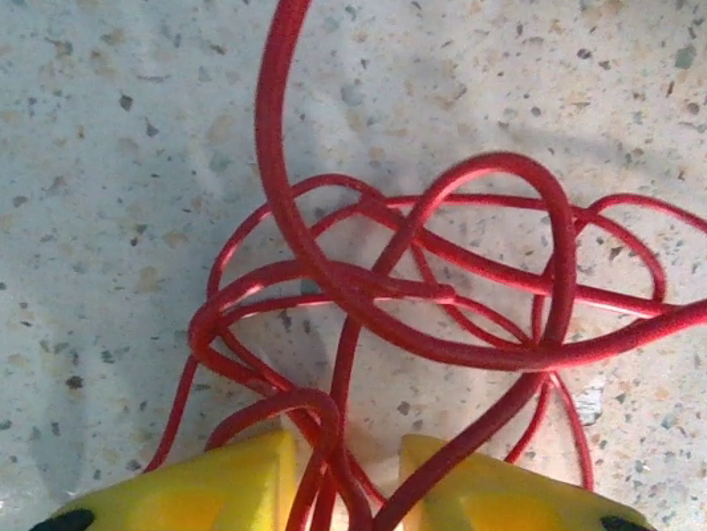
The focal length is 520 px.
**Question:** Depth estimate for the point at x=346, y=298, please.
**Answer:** It's about 6.3 cm away.

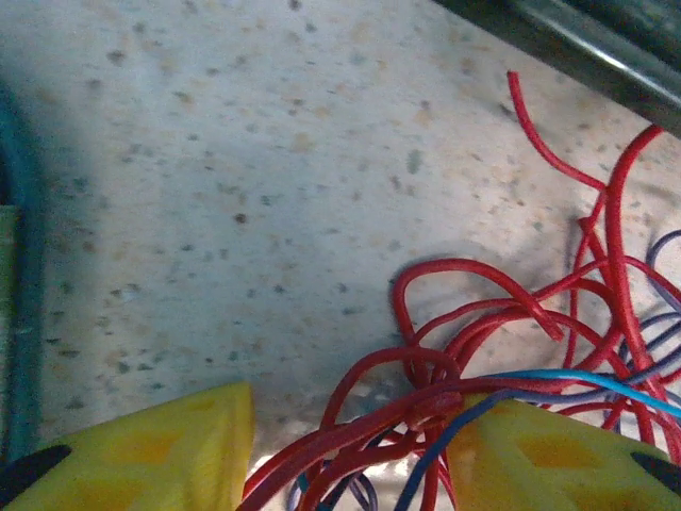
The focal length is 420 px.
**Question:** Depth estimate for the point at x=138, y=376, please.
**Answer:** It's about 8.8 cm away.

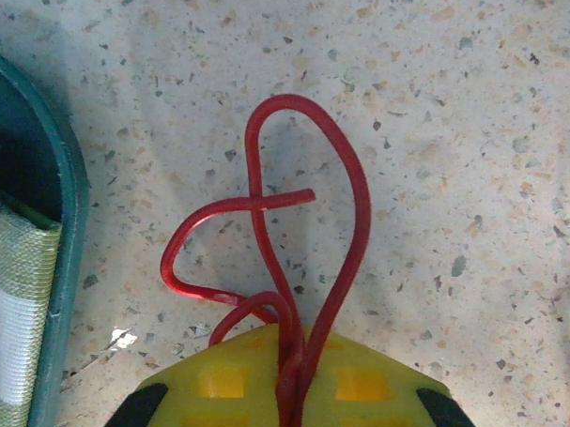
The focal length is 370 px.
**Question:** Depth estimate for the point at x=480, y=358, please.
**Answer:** It's about 9.6 cm away.

